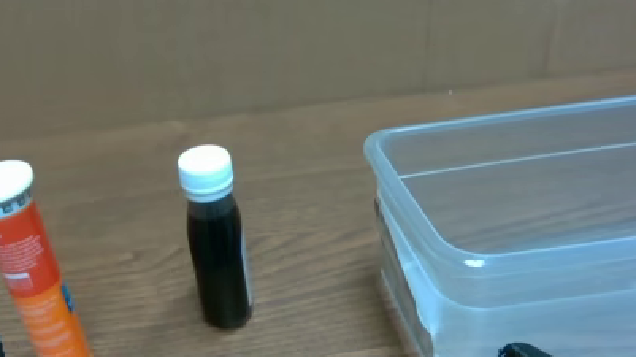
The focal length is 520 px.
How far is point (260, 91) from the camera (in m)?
0.612
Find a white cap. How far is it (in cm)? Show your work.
Location: (205, 161)
Edges: (179, 178), (232, 169)
Span in the image = sqrt((232 - 179)^2 + (178 - 169)^2) = 54 px
Actual span ≈ 2.9 cm
Distance = focal length * actual span / span in the image = 520 * 2.9 / 54 = 27.9 cm
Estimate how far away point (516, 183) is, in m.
0.336
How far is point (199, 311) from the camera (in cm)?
33.7
